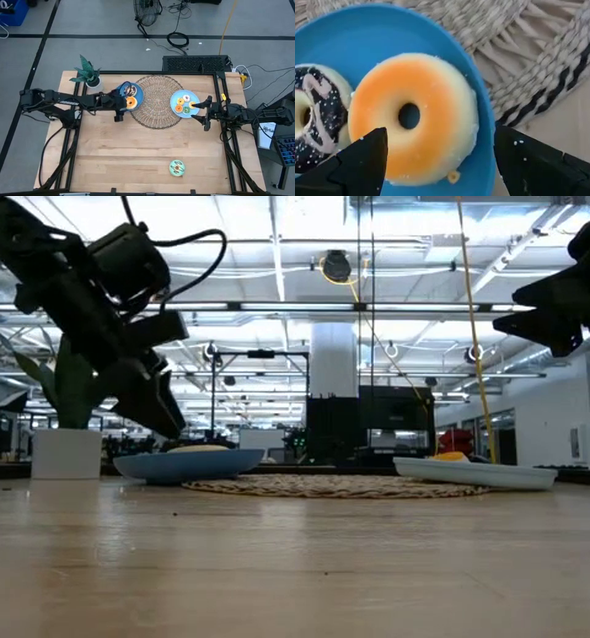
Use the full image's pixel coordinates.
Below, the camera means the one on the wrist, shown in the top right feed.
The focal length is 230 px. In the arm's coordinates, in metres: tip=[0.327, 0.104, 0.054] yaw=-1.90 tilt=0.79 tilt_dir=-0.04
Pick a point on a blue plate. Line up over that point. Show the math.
Blue plate: at (365, 31)
Where the gripper would land: (445, 138)
Error right in the image: about -0.060 m
Error up in the image: about 0.090 m
Image right, in the arm's axes = (cos(yaw), sin(yaw)) = (cos(-1.90), sin(-1.90)) = (-0.323, -0.946)
Image up, in the arm's axes = (-sin(yaw), cos(yaw)) = (0.946, -0.323)
Move = error right * image right + error up * image up = -0.060 * (-0.323, -0.946) + 0.090 * (0.946, -0.323) = (0.105, 0.028) m
New position = tip + move = (0.327, 0.104) + (0.105, 0.028) = (0.432, 0.132) m
Length of the move = sqrt(0.105^2 + 0.028^2) = 0.109 m
Lined up before the move (within 0.02 m)? 0.109 >= 0.02, so no
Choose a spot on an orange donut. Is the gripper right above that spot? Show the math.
Orange donut: at (412, 118)
Where the gripper would land: (445, 138)
Error right in the image: about -0.022 m
Error up in the image: about 0.017 m
Image right, in the arm's axes = (cos(yaw), sin(yaw)) = (cos(-1.90), sin(-1.90)) = (-0.323, -0.946)
Image up, in the arm's axes = (-sin(yaw), cos(yaw)) = (0.946, -0.323)
Move = error right * image right + error up * image up = -0.022 * (-0.323, -0.946) + 0.017 * (0.946, -0.323) = (0.023, 0.015) m
New position = tip + move = (0.327, 0.104) + (0.023, 0.015) = (0.350, 0.119) m
Length of the move = sqrt(0.023^2 + 0.015^2) = 0.027 m
Lined up (within 0.02 m)? 0.027 >= 0.02, so no
